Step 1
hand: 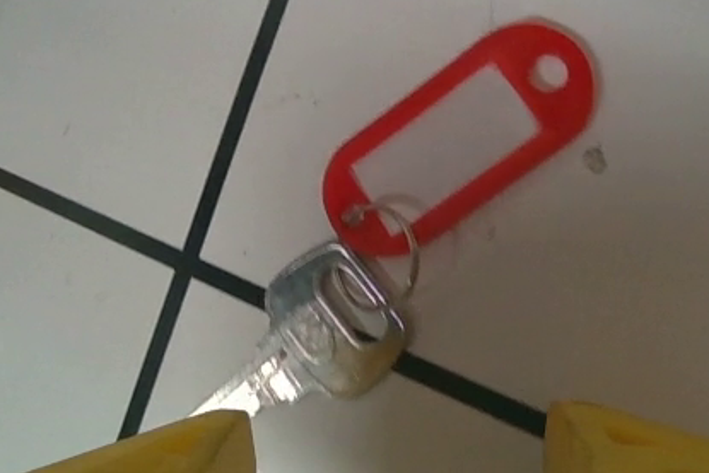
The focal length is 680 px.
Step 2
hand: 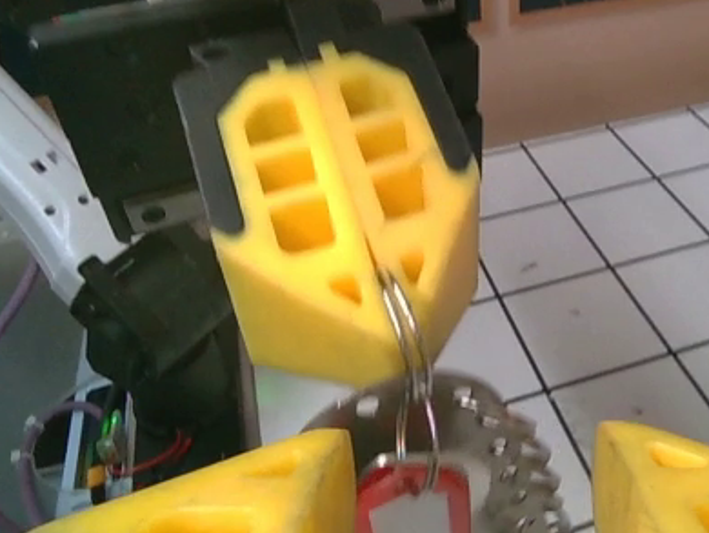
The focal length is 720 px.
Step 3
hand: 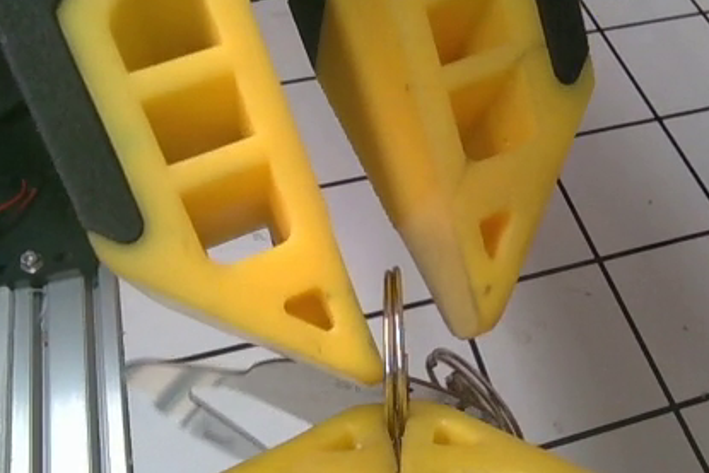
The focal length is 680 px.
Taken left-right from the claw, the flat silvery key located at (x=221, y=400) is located 93 mm to the left.
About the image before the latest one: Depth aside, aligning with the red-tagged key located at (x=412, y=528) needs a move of 10 mm to the left and 31 mm down.
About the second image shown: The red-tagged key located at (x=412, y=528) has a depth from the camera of 120 mm.
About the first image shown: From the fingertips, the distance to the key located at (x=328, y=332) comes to 27 mm.
